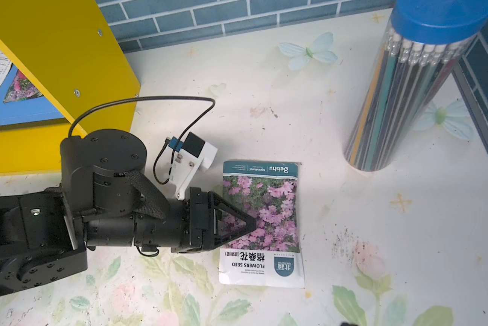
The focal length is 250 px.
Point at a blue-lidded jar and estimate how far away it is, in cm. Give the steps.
Location: (444, 8)
Edges: (380, 46), (440, 87)
Span in the image = √((440 − 380)² + (87 − 46)²) = 73 px
Real span ≈ 6.6 cm
Depth = focal length × real span ÷ span in the image = 250 × 6.6 ÷ 73 = 22.6 cm
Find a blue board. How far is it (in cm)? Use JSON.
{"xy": [30, 110], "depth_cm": 37.5}
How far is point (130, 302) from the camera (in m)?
0.367
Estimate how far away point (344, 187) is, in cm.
36.8
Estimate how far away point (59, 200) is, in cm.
23.5
